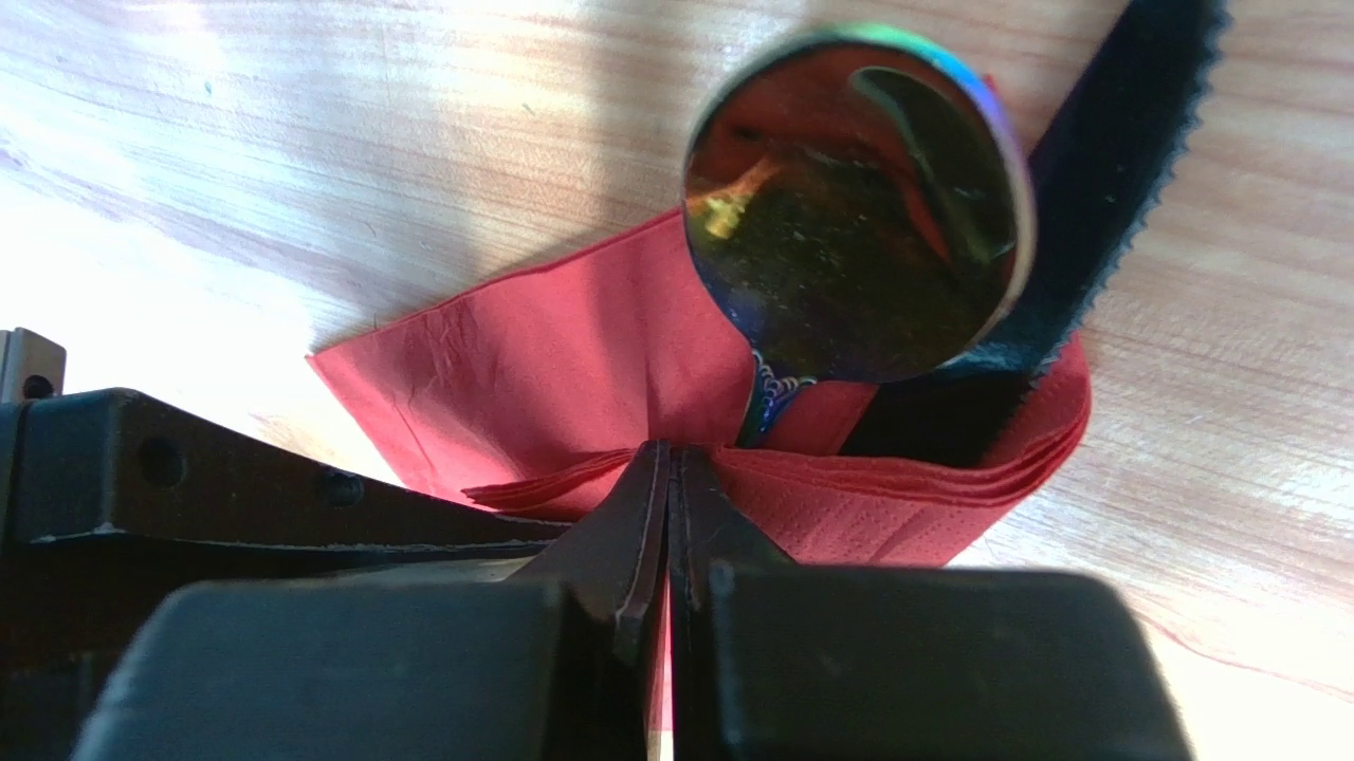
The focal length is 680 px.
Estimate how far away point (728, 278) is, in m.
0.109
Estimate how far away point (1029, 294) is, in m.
0.091
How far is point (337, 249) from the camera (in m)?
0.163
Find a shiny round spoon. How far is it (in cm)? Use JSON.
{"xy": [858, 188], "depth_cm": 9.0}
